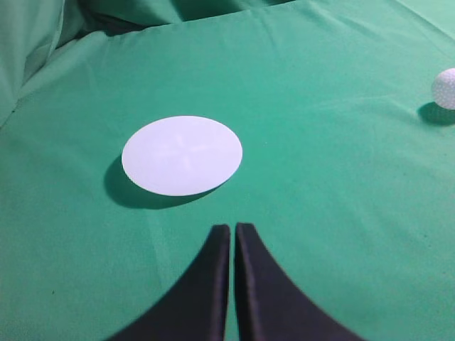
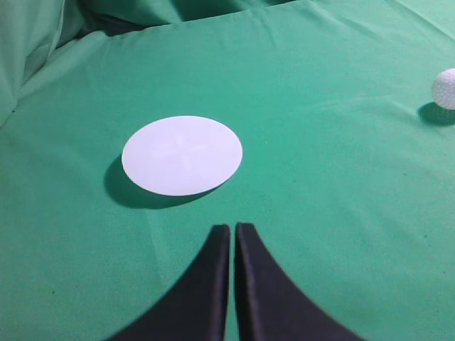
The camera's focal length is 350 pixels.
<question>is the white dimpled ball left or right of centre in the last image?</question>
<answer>right</answer>
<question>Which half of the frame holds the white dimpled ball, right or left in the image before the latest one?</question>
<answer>right</answer>
